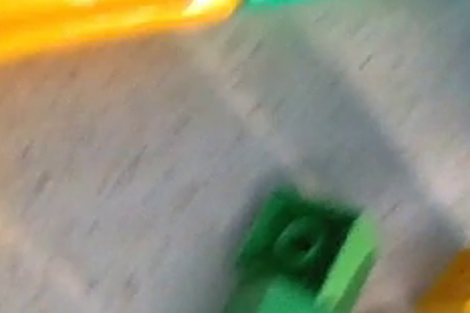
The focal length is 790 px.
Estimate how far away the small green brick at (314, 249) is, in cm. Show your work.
Real size ≈ 4.1 cm
Opposite edges: (253, 224), (370, 272)
Apparent size = √((370 − 253)² + (272 − 224)²) = 126 px
Depth = focal length × real size / apparent size = 790 × 4.1 / 126 = 25.7 cm
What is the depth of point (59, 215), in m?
0.24
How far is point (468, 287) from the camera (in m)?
0.26
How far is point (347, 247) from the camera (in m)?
0.24
